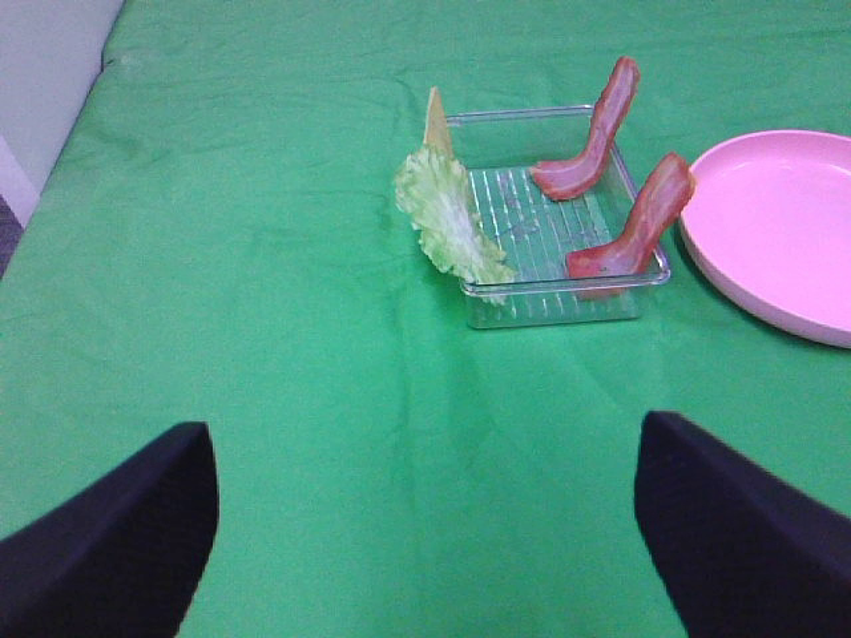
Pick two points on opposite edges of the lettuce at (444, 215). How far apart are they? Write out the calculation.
Real span ≈ 9.8 cm
Endpoints: (415, 152), (476, 282)
Span in pixels = sqrt((476 - 415)^2 + (282 - 152)^2) = 144 px
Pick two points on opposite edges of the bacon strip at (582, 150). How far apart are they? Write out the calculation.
Real span ≈ 10.7 cm
Endpoints: (547, 195), (637, 83)
Span in pixels = sqrt((637 - 547)^2 + (195 - 83)^2) = 144 px
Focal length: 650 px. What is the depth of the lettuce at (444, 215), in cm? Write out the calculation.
Distance = focal length * real span / span in pixels = 650 * 9.8 / 144 = 44.2 cm
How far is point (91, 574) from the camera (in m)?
0.078
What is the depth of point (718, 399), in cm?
41.0
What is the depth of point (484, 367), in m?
0.428
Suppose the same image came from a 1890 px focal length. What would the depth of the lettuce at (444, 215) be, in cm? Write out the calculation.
Distance = focal length * real span / span in pixels = 1890 * 9.8 / 144 = 128.6 cm
